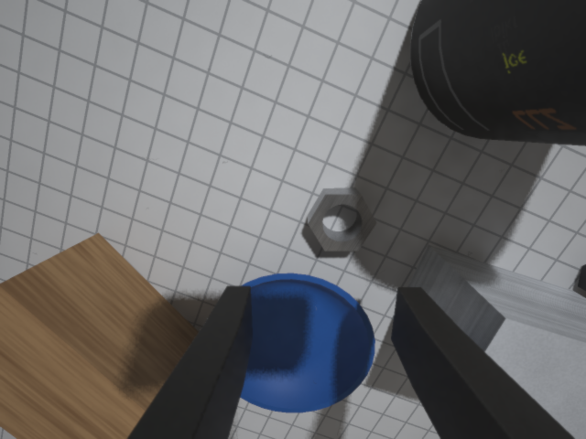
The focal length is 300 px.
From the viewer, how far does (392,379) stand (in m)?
0.169

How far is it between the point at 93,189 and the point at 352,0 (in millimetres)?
140

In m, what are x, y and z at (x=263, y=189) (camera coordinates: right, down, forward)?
(-0.014, -0.014, 0.140)

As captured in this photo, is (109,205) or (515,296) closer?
(515,296)

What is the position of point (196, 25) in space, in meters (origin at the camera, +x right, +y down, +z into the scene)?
(-0.039, -0.078, 0.121)

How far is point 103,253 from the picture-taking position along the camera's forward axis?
14.3 centimetres

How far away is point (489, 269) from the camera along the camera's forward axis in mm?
137

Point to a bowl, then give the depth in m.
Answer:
[305,344], 0.160 m

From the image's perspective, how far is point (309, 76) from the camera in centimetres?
12.5

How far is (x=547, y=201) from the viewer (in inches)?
5.39

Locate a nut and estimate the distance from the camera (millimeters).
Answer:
(348,235), 136 millimeters

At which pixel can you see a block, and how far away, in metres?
(516, 327), 0.090 metres

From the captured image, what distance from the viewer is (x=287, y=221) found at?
144 mm

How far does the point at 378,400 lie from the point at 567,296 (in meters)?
0.109

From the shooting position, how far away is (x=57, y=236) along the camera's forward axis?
0.494 ft

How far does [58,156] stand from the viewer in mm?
139

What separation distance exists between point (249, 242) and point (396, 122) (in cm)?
8.7
